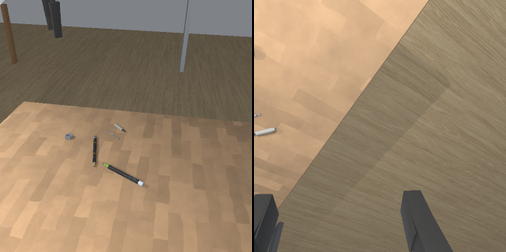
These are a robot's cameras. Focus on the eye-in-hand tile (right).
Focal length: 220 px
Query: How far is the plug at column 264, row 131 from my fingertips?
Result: 32.9 cm
